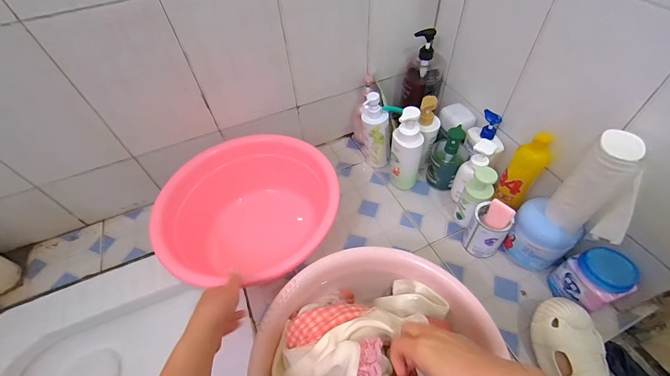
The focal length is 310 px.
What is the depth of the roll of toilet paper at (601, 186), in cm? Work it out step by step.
Opposite edges: (629, 132), (591, 238)
Real span ≈ 17.7 cm
Span in the image = √((629 − 591)² + (238 − 132)²) = 113 px
Depth = focal length × real span / span in the image = 310 × 17.7 / 113 = 48.6 cm
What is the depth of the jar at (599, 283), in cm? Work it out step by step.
Opposite edges: (554, 296), (632, 261)
Real span ≈ 15.1 cm
Span in the image = √((632 − 554)² + (296 − 261)²) = 85 px
Depth = focal length × real span / span in the image = 310 × 15.1 / 85 = 55.1 cm
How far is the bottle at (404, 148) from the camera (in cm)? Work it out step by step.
Opposite edges: (411, 106), (402, 190)
Real span ≈ 19.1 cm
Span in the image = √((411 − 402)² + (190 − 106)²) = 84 px
Depth = focal length × real span / span in the image = 310 × 19.1 / 84 = 70.5 cm
